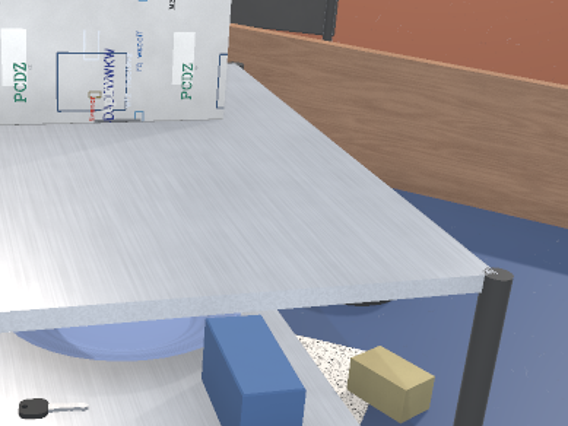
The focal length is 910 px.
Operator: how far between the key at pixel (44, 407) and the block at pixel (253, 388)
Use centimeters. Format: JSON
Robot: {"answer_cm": 14.4}
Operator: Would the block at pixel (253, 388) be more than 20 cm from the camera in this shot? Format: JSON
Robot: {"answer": true}
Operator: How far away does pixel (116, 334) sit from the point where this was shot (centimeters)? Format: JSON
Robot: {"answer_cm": 68.8}
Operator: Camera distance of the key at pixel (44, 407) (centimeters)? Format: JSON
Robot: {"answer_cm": 59.3}
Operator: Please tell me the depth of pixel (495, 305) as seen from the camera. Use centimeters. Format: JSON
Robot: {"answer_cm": 44.4}
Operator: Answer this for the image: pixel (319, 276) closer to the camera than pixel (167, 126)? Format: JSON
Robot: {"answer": true}
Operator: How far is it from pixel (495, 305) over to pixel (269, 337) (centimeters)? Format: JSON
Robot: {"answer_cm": 20.4}
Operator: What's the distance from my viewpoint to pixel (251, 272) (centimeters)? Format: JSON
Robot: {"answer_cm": 42.3}
